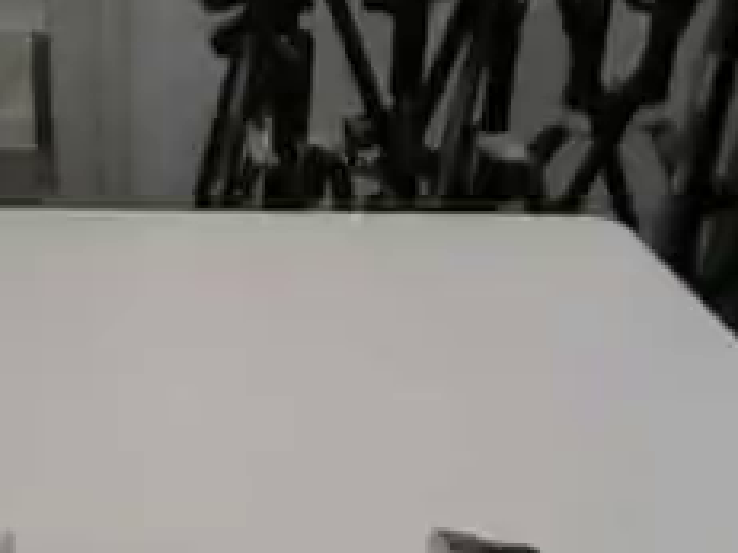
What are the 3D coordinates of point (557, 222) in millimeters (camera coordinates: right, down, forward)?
(115, -33, 697)

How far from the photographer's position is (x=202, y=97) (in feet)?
5.08

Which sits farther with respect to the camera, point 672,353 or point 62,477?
point 672,353

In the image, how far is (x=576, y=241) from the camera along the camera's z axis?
2.193ft

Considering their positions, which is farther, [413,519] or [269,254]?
[269,254]

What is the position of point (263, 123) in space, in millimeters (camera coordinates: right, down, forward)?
(-118, -165, 1159)

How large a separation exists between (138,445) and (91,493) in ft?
0.12

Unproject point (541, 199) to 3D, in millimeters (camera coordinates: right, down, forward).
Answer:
(208, -93, 1373)

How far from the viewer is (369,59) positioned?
1398 mm

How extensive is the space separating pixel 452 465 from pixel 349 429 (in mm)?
45

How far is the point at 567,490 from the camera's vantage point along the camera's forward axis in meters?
0.42

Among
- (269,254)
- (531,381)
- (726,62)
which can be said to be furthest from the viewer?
(726,62)

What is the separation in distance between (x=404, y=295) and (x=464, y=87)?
724 millimetres

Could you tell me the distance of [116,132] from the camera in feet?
4.99

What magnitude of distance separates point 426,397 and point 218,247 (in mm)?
195

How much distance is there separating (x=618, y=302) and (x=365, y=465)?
223mm

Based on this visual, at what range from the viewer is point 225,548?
363 millimetres

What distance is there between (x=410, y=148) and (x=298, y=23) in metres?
0.23

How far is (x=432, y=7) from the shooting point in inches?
49.85

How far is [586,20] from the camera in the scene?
1.33 metres

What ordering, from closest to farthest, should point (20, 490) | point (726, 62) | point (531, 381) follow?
point (20, 490) < point (531, 381) < point (726, 62)

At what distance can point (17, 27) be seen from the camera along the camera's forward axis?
1374 mm

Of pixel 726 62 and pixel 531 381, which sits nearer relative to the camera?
pixel 531 381
